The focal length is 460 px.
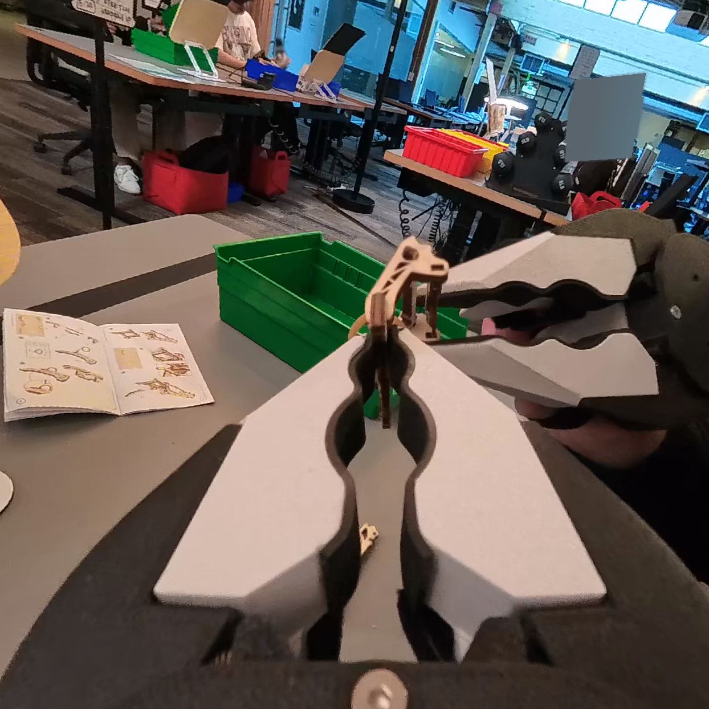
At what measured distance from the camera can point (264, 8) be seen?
4156mm

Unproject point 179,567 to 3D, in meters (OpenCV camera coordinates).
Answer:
(-0.025, 0.031, 0.067)

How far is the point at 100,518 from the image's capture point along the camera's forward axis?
359mm

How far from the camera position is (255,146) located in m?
3.50

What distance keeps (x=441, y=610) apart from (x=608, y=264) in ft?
0.52

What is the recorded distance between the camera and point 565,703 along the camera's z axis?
0.04 meters

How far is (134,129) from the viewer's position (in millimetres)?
2832

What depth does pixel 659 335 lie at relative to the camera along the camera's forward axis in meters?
0.18

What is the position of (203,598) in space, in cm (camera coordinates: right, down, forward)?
(-2.0, 3.4, 6.3)

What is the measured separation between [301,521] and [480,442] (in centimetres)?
3.8

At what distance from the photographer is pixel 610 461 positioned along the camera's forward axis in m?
0.23

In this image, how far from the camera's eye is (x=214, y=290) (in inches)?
28.06

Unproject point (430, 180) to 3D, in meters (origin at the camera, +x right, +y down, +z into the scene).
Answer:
(0.306, -0.672, 1.835)

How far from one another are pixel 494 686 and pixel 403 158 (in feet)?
6.34

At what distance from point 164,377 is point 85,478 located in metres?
0.15

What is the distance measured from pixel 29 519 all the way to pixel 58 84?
10.829 ft

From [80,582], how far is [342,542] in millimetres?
37

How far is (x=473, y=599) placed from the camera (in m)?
0.06
